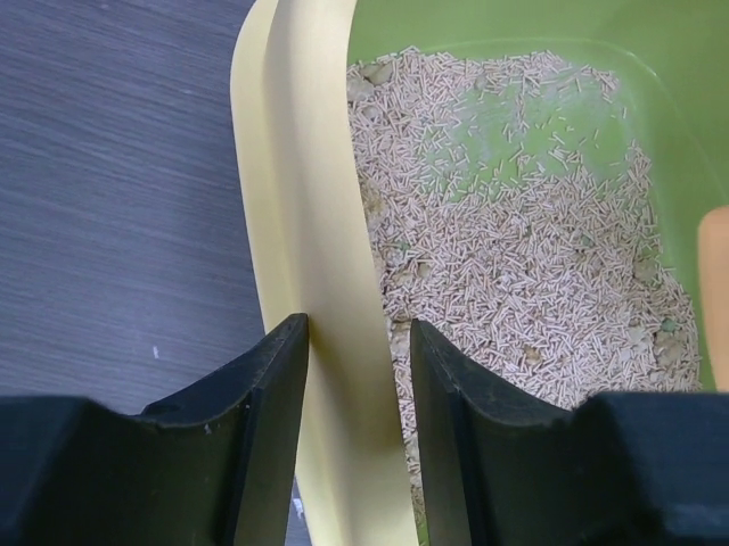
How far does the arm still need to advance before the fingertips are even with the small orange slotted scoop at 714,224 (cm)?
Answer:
approx. 11.5 centimeters
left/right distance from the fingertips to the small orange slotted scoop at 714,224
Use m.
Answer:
0.217 meters to the right
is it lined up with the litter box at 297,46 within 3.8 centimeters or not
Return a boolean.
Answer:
false
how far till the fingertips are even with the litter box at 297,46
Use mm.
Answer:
approx. 53 millimeters
